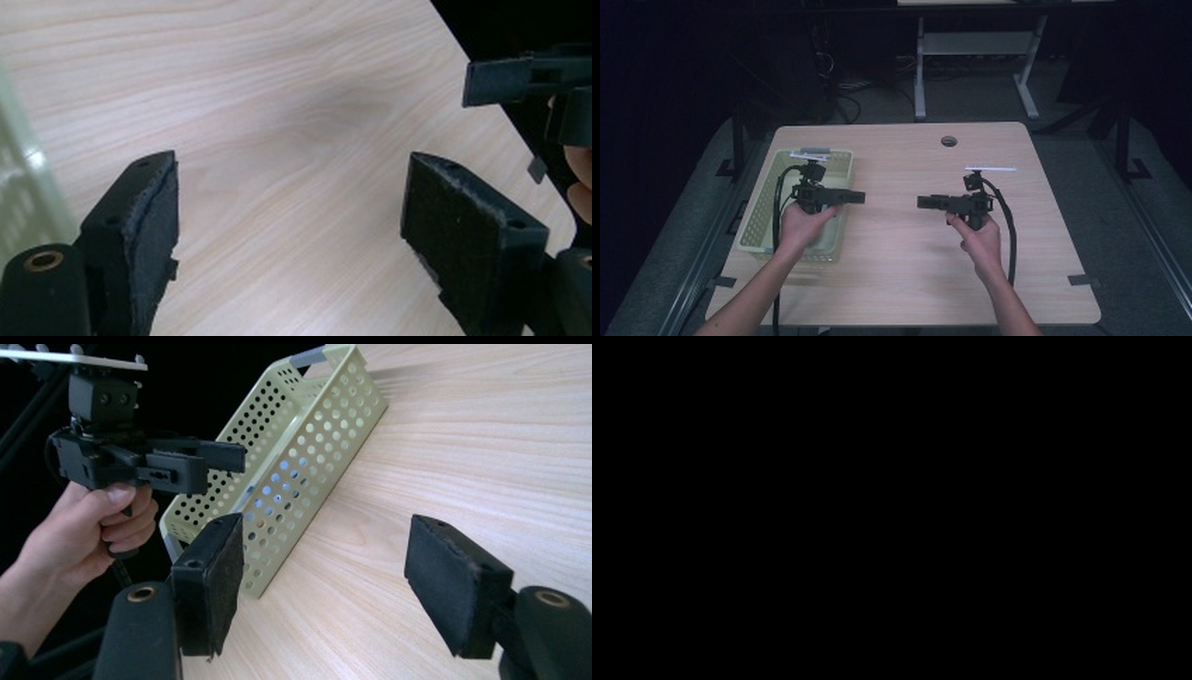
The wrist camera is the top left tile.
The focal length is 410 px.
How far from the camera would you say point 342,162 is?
1.041ft

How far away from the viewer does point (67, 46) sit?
0.216 metres

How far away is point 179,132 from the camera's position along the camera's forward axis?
240 mm

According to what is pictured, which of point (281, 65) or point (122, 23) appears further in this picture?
point (281, 65)

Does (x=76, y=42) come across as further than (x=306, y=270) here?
No

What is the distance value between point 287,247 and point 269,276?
2.2cm

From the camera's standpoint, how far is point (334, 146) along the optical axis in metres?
0.319

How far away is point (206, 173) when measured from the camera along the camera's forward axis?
241 millimetres

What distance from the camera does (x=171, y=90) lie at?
9.78 inches

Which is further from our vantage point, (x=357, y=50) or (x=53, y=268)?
(x=357, y=50)

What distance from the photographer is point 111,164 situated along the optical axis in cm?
20.8

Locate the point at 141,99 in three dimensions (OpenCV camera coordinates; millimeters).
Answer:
(-91, -40, 233)

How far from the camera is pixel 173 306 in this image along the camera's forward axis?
0.661ft

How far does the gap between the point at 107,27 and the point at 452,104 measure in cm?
36.1

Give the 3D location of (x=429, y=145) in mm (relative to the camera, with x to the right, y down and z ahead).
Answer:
(125, -22, 401)

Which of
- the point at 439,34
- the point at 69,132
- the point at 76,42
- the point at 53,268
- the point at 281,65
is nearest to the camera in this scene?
the point at 53,268

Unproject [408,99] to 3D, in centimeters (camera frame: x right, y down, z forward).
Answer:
(10.9, -6.7, 41.0)

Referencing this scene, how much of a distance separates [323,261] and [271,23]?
191mm

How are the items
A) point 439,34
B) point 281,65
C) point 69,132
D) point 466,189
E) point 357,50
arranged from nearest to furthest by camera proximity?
point 466,189 → point 69,132 → point 281,65 → point 357,50 → point 439,34

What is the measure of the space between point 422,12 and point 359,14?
13.1 centimetres

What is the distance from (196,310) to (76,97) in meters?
0.129

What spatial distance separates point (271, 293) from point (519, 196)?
1.121 feet

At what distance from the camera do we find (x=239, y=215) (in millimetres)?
245
